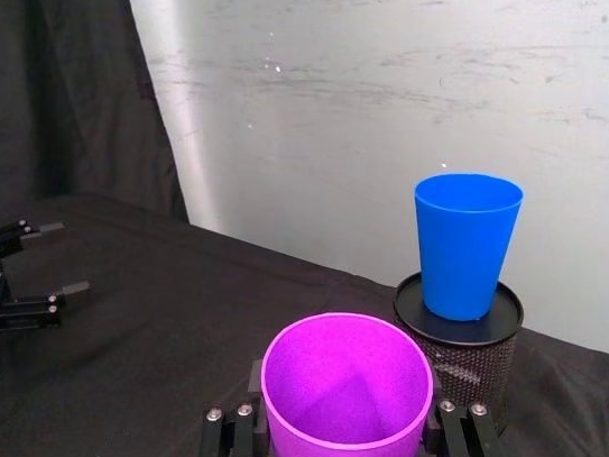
Tell me how wide the blue cup at (466, 212) is.
1: 0.077 meters 2: 0.117 meters 3: 0.050 meters
3
how far is it the blue cup at (466, 212) to the purple cup at (347, 381)
1: 0.271 meters 2: 0.125 meters
2
Which has more distance from the camera: the purple cup at (347, 381) or the blue cup at (466, 212)?
1: the purple cup 2: the blue cup
2
